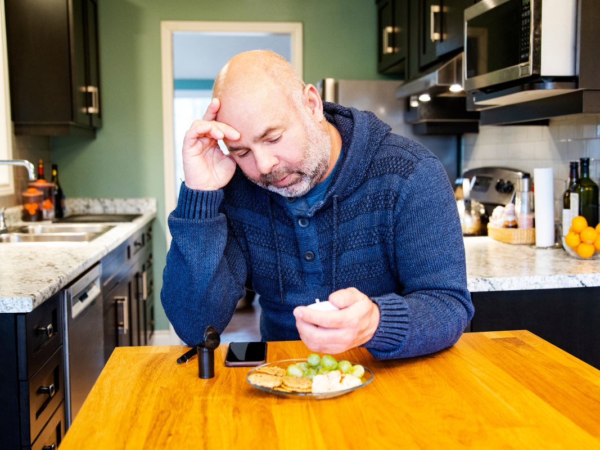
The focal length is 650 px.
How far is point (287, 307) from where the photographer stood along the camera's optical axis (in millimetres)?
1526

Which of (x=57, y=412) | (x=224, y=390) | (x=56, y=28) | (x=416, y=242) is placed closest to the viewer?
(x=224, y=390)

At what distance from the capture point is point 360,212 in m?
1.46

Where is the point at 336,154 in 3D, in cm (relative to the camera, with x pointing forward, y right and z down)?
(155, 9, -17)

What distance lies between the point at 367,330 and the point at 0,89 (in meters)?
2.98

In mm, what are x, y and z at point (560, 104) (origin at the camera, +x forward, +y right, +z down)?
(2137, 864, -398)

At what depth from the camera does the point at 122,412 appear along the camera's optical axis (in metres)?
1.01

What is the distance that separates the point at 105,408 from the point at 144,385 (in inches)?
4.1

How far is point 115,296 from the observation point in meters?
2.98

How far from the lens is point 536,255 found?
91.7 inches

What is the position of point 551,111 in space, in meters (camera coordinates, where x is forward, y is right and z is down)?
(2.19, 0.85, -0.39)

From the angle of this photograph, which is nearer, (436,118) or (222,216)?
(222,216)

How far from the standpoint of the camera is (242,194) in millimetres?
1572

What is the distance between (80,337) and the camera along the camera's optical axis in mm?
2244

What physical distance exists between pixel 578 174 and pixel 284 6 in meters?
2.53

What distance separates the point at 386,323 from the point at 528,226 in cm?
164

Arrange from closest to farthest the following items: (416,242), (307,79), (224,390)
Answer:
1. (224,390)
2. (416,242)
3. (307,79)

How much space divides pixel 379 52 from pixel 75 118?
202 centimetres

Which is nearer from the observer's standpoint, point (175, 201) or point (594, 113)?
point (594, 113)

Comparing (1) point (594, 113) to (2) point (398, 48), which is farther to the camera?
(2) point (398, 48)

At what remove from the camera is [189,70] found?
9.78 meters

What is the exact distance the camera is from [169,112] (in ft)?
14.2

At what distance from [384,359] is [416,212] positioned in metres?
0.35
